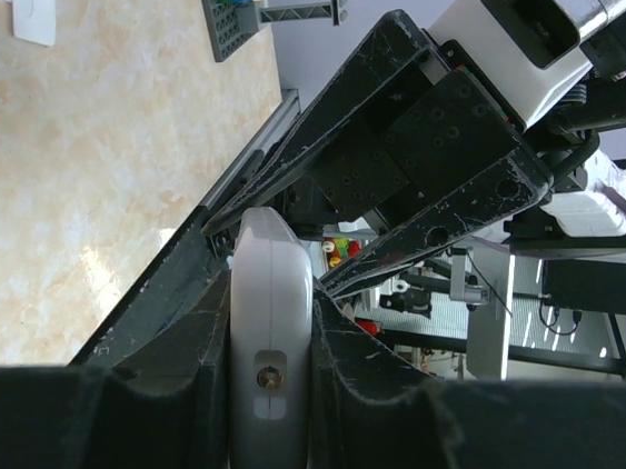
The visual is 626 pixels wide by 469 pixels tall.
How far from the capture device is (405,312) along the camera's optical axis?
5.01 m

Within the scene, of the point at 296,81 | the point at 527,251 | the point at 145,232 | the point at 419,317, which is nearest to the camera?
the point at 145,232

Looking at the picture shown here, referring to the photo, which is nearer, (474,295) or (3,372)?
(3,372)

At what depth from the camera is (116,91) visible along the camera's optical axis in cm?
40.5

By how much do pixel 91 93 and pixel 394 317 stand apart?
485.0 cm

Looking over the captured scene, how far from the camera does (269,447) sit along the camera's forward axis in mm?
93

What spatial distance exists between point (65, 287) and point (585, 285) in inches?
40.43

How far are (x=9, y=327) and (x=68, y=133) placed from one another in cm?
15.0

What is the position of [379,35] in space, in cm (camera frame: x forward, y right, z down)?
(19.5, 2.7, -8.1)

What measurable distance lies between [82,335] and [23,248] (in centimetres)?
9.9

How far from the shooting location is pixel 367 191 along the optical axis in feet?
0.81

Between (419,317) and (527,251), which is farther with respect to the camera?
(419,317)

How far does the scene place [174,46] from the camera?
1.600ft

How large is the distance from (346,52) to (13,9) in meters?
0.60

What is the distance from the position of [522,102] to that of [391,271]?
0.294ft

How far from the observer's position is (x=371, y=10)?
0.77 m

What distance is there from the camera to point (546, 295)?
1.08m

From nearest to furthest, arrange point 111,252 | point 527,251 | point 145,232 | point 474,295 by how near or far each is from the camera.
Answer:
point 111,252
point 145,232
point 527,251
point 474,295

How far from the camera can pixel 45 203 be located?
33.9cm

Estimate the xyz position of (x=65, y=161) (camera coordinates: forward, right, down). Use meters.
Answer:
(0.355, -0.193, -0.057)

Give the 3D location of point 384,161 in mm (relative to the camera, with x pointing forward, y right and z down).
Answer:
(233, 33, -35)

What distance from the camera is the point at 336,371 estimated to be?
7.9 cm

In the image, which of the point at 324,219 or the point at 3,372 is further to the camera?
the point at 324,219
